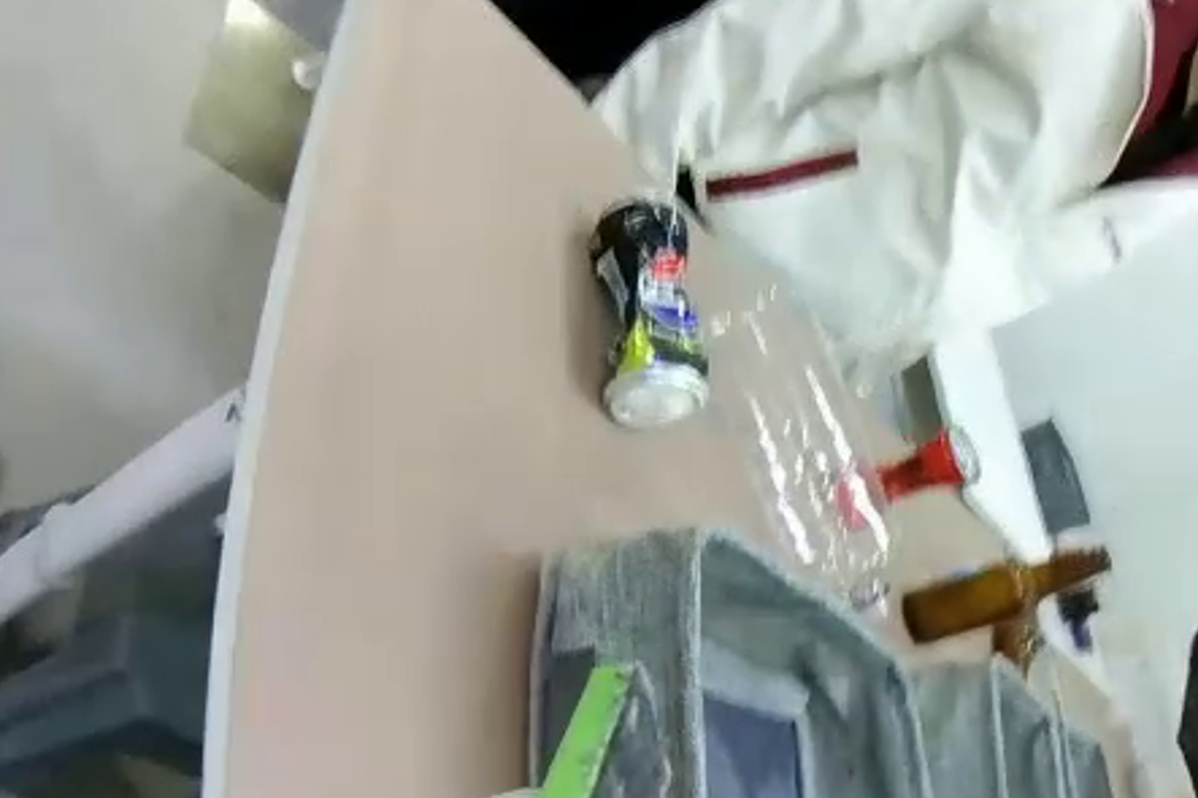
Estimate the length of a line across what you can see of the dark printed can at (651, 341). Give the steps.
True span ≈ 12.9 cm
Edges: (638, 202), (660, 426)
Apparent span = √((660 − 638)² + (426 − 202)²) = 225 px
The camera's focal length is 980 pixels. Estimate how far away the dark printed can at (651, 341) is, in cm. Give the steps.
Distance = focal length × true span / apparent span = 980 × 12.9 / 225 = 56.2 cm
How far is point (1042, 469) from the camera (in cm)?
231.6
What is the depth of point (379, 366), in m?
0.376
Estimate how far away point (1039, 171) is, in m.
0.896
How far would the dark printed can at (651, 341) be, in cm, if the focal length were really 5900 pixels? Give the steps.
Distance = focal length × true span / apparent span = 5900 × 12.9 / 225 = 338.3 cm
